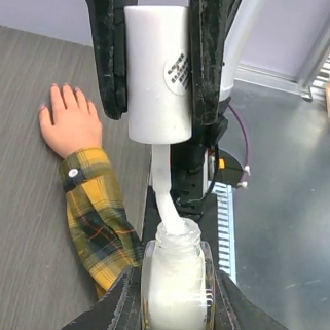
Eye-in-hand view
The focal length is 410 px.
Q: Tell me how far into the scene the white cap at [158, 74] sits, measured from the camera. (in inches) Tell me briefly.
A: The white cap at [158, 74] lies at roughly 3.6 in from the camera.
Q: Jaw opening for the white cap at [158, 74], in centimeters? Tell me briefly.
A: A gripper closing on the white cap at [158, 74] needs an opening of about 1.4 cm.
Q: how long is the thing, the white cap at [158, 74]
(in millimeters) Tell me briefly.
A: End to end, the white cap at [158, 74] spans about 30 mm.
